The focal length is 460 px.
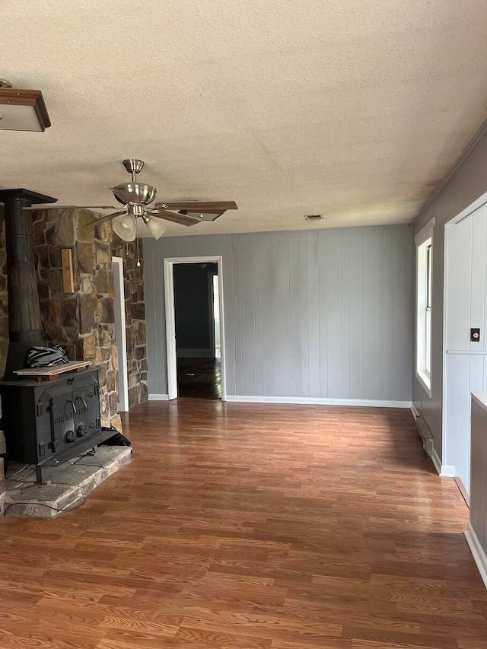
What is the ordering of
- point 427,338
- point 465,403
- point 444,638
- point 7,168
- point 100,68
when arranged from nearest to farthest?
point 100,68
point 444,638
point 7,168
point 465,403
point 427,338

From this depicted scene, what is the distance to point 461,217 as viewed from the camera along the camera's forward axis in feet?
10.5

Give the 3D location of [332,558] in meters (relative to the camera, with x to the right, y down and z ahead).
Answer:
(0.50, 1.32, 2.59)

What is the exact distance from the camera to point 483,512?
247cm

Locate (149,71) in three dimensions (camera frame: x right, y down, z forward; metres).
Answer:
(-0.35, -0.93, 1.70)

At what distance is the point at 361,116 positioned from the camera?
220 centimetres

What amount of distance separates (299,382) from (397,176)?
3.39 m

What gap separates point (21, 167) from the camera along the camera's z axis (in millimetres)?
2965

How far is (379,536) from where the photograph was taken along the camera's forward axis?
2809 mm

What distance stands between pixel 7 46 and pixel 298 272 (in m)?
4.79

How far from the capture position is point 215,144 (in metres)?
2.56

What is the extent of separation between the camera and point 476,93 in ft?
6.42

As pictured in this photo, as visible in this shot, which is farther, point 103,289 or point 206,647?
point 103,289

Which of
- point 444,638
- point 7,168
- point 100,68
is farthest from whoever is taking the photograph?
point 7,168

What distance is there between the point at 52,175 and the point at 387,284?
4.12 metres

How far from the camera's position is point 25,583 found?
8.00ft

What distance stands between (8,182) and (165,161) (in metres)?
1.34

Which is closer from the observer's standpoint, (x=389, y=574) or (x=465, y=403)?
(x=389, y=574)

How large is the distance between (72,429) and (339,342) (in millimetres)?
3521

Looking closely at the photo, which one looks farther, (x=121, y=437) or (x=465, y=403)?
(x=121, y=437)

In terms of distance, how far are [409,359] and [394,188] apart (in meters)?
2.69

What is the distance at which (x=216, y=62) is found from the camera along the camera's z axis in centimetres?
164

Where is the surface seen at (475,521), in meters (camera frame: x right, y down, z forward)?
(1.32, 1.12, 2.63)
